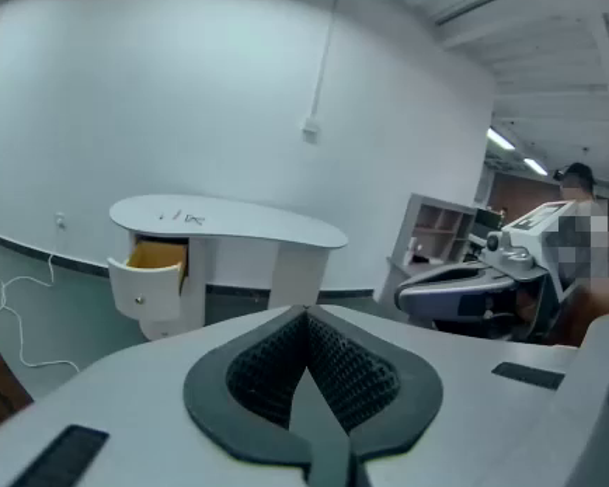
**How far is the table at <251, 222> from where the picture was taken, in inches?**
The depth is 41.4 inches.

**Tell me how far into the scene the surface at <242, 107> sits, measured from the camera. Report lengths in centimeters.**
109.9 centimeters from the camera.

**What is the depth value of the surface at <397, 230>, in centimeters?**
Close to 174.6 centimeters.

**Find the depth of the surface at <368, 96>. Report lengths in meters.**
About 1.220 meters.

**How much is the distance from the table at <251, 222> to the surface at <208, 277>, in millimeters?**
That's roughly 780 millimeters.

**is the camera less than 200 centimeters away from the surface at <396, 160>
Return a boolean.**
True

